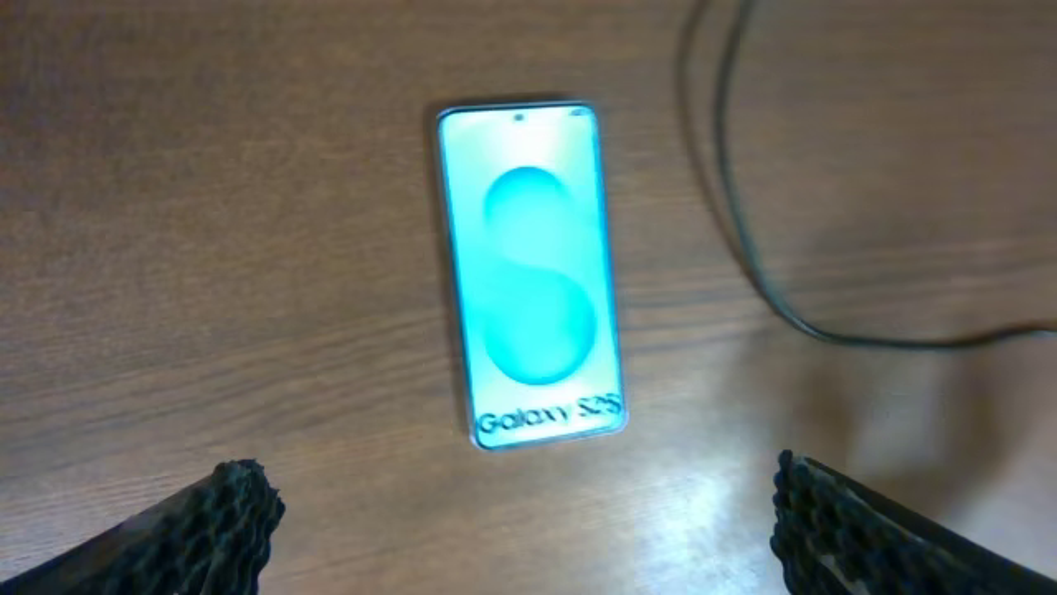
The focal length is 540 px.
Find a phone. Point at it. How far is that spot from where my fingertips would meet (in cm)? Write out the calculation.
Where the fingertips would meet: pixel (524, 487), depth: about 9.5 cm
Phone: pixel (519, 149), depth: about 22.8 cm
Ahead = object depth - fingertip depth = 22.8 - 9.5 = 13.3 cm
Right of the fingertips: about -0.3 cm
Down from the fingertips: about -9.7 cm
Distance = sqrt(ahead^2 + right^2 + down^2) = sqrt(13.3^2 + (-0.3)^2 + (-9.7)^2) = 16.5 cm
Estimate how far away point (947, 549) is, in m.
0.063
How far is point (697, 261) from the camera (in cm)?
25.9
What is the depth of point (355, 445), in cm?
22.7
